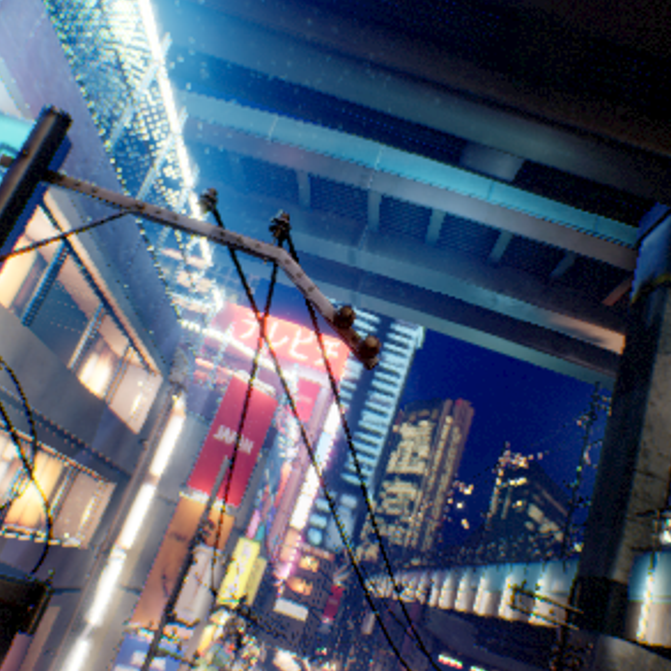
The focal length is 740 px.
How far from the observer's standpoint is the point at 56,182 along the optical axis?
16.7 feet

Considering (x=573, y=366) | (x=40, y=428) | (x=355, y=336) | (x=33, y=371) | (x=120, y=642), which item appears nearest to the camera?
(x=355, y=336)

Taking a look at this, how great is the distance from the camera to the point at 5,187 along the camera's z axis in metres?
4.85

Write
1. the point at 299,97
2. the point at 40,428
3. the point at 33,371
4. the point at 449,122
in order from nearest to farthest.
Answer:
the point at 33,371, the point at 40,428, the point at 449,122, the point at 299,97

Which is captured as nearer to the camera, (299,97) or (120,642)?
(120,642)

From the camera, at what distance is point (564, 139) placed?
25335 millimetres

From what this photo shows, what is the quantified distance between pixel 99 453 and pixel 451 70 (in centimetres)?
1722

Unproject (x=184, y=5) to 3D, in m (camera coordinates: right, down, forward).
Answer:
(-5.30, -11.75, 25.47)

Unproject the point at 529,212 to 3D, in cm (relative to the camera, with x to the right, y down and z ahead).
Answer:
(890, -570, 3313)

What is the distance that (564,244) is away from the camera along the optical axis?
32702 mm

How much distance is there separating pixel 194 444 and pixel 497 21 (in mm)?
17832

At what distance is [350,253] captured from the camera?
37.0 m

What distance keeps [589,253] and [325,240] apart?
1257 centimetres

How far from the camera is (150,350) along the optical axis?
1804cm

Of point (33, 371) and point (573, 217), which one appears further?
point (573, 217)

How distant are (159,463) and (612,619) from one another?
1463 centimetres

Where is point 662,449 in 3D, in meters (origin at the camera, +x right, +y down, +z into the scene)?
(11.03, 3.74, 24.82)

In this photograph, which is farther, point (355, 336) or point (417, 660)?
point (417, 660)

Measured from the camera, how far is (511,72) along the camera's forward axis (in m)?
24.9

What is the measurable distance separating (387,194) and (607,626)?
19.5m

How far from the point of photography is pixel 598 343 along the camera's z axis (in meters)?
37.0

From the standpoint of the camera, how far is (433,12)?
78.8 ft

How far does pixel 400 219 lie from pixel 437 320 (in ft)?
26.0
